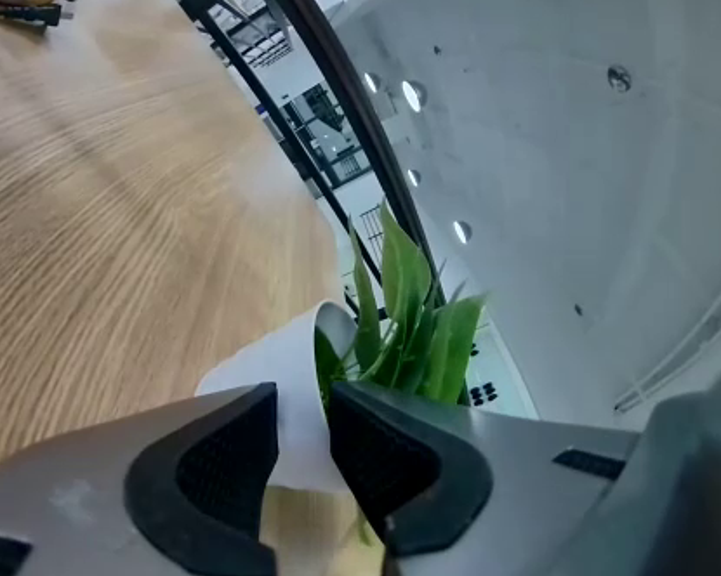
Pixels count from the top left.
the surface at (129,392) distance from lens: 0.099 m
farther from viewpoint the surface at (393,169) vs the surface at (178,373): the surface at (393,169)
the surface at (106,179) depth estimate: 0.112 m
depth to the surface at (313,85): 5.448 m
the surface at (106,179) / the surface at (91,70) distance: 0.121 m
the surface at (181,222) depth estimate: 0.177 m
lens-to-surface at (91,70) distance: 0.097 m
